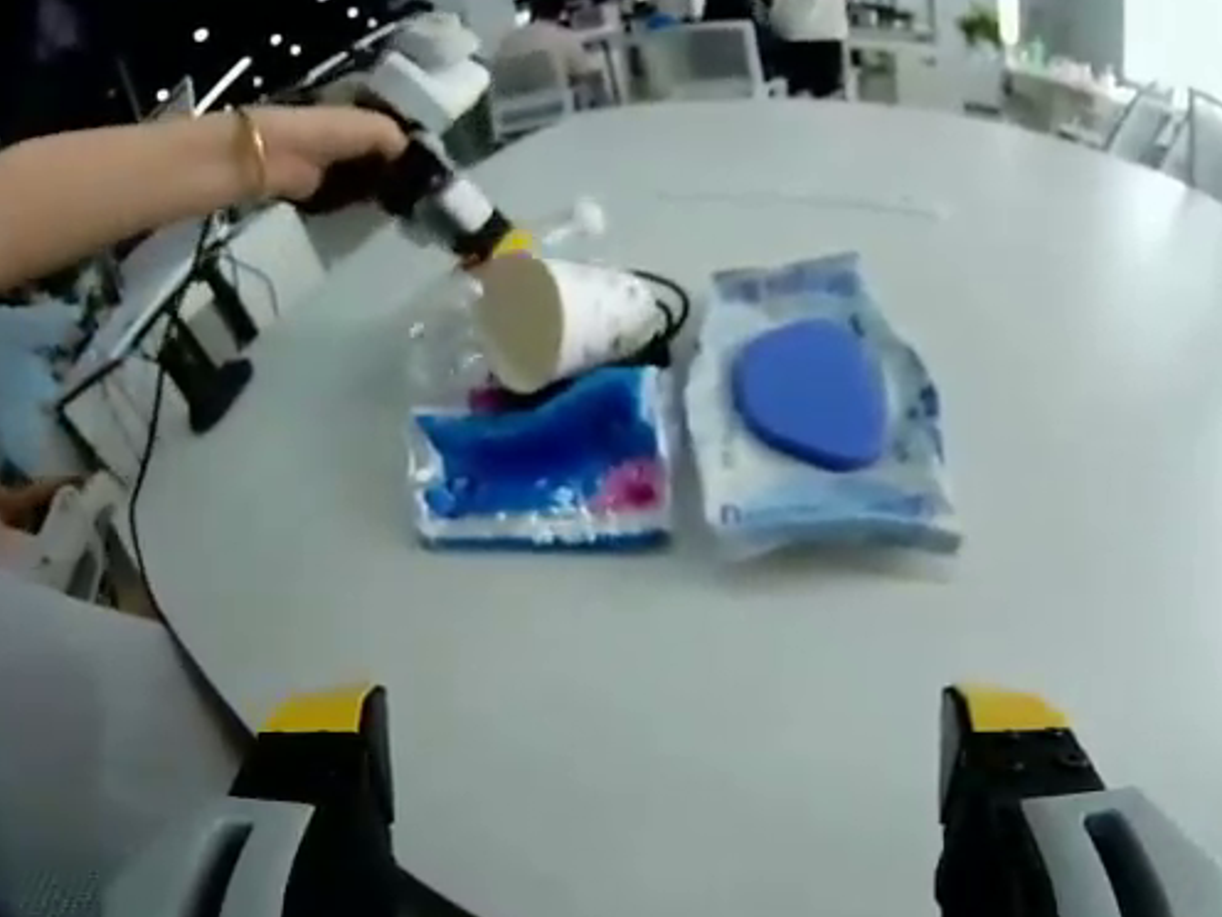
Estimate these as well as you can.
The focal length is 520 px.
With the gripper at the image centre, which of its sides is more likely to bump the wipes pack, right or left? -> right
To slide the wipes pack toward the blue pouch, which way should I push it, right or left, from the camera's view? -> left
